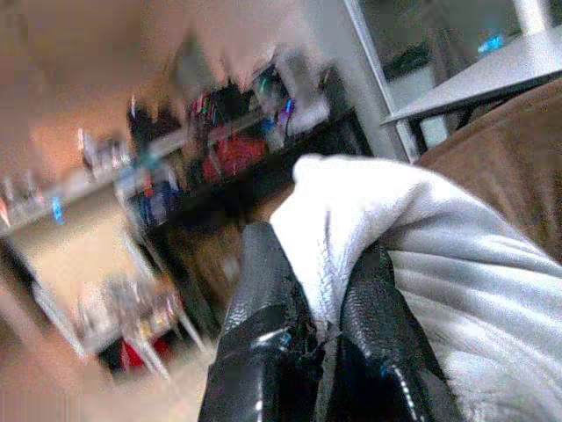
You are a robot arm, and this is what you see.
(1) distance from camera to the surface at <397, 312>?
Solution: around 6.2 cm
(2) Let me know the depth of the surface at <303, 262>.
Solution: around 6.8 cm
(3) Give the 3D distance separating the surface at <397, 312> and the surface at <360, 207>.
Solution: around 2.7 cm
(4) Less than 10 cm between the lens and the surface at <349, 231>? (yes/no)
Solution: yes
